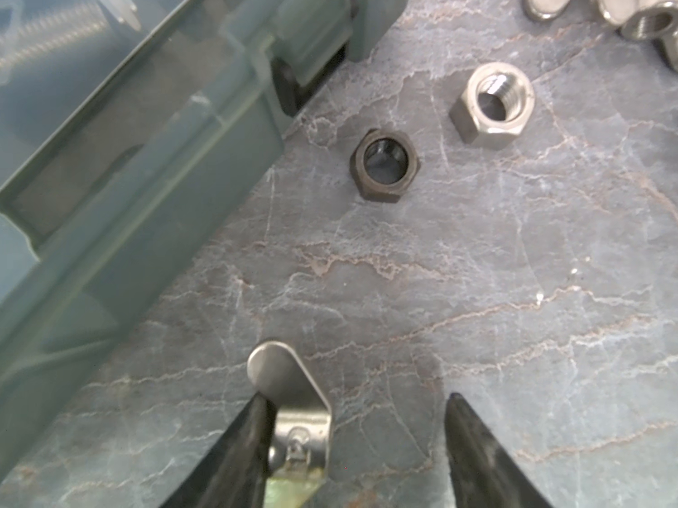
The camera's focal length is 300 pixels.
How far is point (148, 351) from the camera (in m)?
0.099
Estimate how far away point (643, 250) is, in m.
0.110
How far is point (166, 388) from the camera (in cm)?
9.8
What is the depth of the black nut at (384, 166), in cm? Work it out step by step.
Actual span ≈ 2.0 cm
Edges: (356, 148), (410, 183)
Span in pixels = √((410 - 356)² + (183 - 148)²) = 64 px
Distance from the camera = focal length · actual span / span in pixels = 300 · 2.0 / 64 = 9.4 cm
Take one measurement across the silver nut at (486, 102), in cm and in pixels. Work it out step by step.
Actual span ≈ 2.3 cm
Edges: (464, 89), (525, 125)
Span in pixels = √((525 - 464)² + (125 - 89)²) = 71 px
